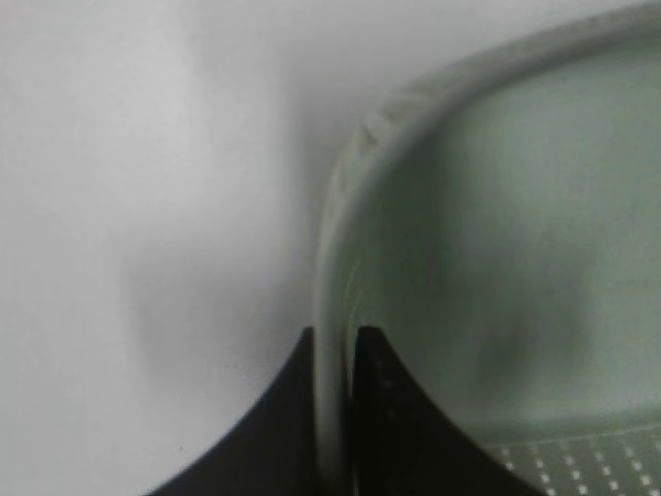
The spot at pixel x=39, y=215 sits 16 centimetres from the camera.
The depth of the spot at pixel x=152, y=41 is 14 centimetres.
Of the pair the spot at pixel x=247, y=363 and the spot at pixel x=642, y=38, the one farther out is the spot at pixel x=247, y=363.
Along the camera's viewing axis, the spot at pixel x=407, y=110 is 15 centimetres out.
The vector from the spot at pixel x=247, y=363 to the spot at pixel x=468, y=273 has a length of 8 centimetres.
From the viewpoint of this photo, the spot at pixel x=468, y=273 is 16 centimetres away.
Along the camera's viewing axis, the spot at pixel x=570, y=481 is 18 centimetres out.
